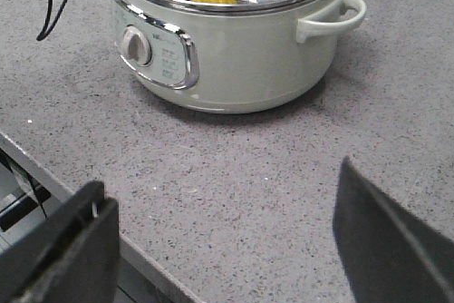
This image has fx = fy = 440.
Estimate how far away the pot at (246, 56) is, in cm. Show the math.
Real size ~ 23.5 cm
Opposite edges: (113, 14), (364, 14)
Size in the image = 364 - 113 = 251 px
Distance from the camera = focal length * real size / size in the image = 440 * 23.5 / 251 = 41.2 cm
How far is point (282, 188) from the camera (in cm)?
40.2
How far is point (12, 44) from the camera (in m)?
0.572
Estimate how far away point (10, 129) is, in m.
0.458
